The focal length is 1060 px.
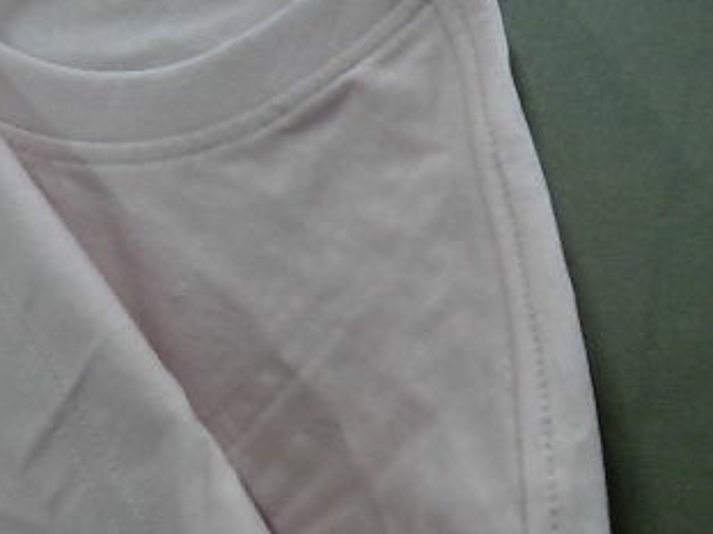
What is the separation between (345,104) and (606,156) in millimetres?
56

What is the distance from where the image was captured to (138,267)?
0.233m

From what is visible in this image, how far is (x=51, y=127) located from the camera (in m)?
0.245

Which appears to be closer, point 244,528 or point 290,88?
point 244,528

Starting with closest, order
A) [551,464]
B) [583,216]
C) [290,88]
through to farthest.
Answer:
[551,464] → [583,216] → [290,88]

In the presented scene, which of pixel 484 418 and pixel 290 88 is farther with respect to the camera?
pixel 290 88

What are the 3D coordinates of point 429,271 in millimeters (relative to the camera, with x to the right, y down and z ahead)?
(15, 1, 215)

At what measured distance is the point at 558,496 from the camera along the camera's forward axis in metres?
0.185

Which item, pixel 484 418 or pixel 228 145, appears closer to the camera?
pixel 484 418

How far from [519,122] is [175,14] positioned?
0.081m

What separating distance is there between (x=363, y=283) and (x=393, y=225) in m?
0.013

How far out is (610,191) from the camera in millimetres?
210

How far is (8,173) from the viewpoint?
24.0cm

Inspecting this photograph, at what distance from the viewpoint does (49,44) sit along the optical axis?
0.817 ft

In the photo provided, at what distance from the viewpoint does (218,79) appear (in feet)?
0.773

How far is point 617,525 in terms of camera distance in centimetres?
19.6

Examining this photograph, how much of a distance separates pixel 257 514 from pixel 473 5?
0.372 feet

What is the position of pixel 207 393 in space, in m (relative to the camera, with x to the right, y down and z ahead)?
(-0.031, 0.027, 0.224)

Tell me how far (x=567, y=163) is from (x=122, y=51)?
102 millimetres

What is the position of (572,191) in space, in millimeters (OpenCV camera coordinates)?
(43, -15, 212)

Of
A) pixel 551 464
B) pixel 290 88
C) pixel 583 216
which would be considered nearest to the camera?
pixel 551 464

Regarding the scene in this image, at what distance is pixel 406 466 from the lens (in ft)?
0.680
